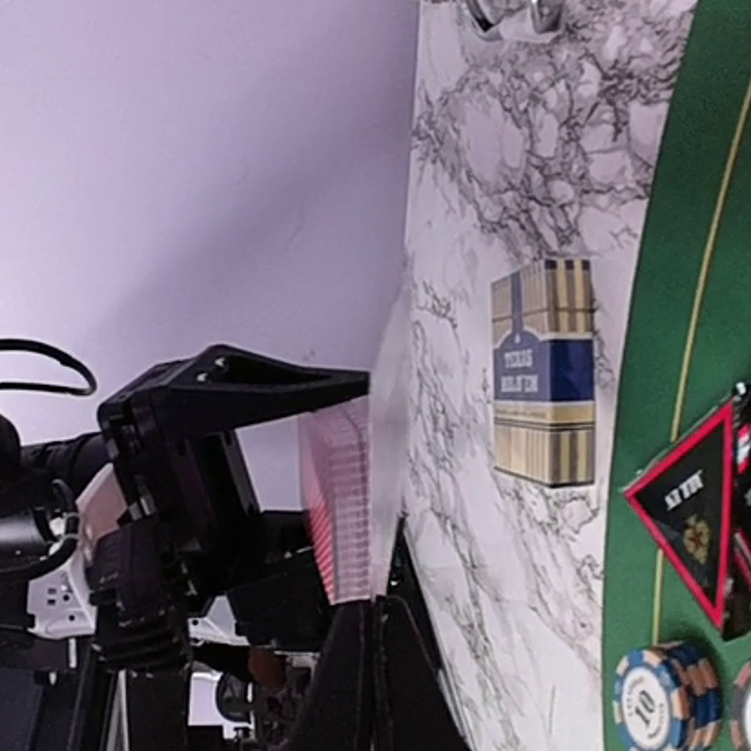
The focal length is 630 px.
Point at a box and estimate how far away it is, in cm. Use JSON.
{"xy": [540, 305], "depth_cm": 24.4}
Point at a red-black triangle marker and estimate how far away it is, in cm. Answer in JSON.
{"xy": [695, 496], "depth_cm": 15.1}
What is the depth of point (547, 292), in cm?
23.8
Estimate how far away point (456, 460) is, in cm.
41.4
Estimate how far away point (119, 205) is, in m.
0.582
